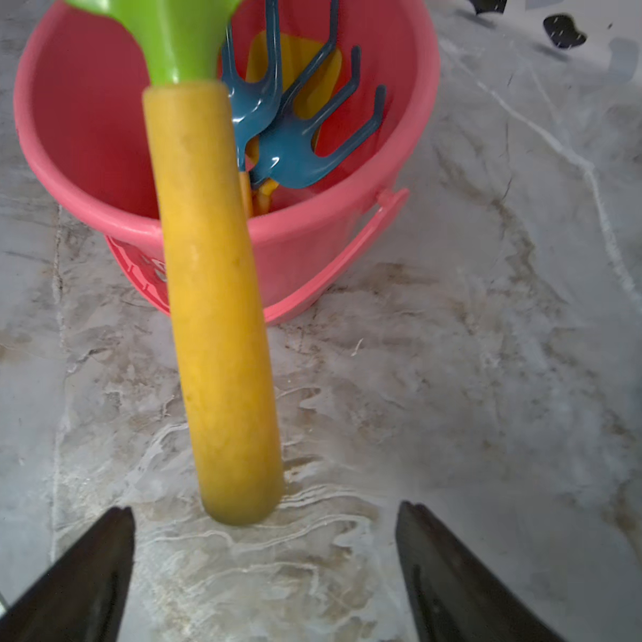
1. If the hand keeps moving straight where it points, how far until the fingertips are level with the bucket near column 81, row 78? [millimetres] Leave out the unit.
186
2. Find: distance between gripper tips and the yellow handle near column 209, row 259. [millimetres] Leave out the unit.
67
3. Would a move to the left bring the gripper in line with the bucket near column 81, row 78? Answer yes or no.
Yes.
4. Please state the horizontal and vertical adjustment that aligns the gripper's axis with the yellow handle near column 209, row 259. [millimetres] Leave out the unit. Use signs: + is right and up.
[-13, 65]
